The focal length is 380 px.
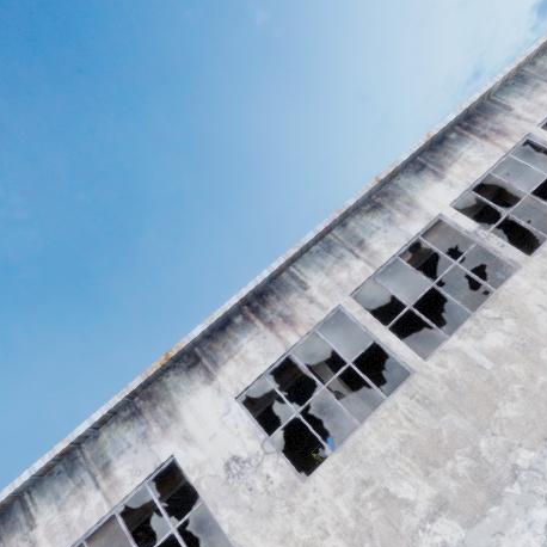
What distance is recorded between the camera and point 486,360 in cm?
886

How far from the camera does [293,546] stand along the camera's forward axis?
770cm

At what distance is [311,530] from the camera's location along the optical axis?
778 centimetres

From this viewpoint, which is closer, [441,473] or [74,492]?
[441,473]

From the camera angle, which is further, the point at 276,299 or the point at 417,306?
the point at 417,306

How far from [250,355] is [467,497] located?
19.3ft

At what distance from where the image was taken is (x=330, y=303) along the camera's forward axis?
10371mm

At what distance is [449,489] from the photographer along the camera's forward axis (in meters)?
7.69

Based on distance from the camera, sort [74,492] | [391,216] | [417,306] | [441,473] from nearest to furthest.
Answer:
[441,473], [74,492], [391,216], [417,306]

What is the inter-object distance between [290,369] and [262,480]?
14.7 feet

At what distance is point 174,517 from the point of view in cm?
2020

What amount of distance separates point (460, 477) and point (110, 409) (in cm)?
842

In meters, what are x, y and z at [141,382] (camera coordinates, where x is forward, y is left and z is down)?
(9.81, 3.41, 2.87)

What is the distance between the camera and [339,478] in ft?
26.9

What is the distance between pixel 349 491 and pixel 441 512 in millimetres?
1919

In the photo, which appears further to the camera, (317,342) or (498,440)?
(317,342)

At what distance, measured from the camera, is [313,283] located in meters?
10.8

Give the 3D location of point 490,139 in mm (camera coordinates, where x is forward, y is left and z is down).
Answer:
(12158, -6813, -4156)

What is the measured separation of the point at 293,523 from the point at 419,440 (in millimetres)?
3367

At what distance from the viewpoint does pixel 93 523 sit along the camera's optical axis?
8.69 metres

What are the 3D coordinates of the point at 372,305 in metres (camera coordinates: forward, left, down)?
(13.21, -3.46, 1.15)

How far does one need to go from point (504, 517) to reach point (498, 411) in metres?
2.14

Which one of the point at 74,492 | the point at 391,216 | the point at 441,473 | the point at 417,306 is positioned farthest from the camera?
the point at 417,306
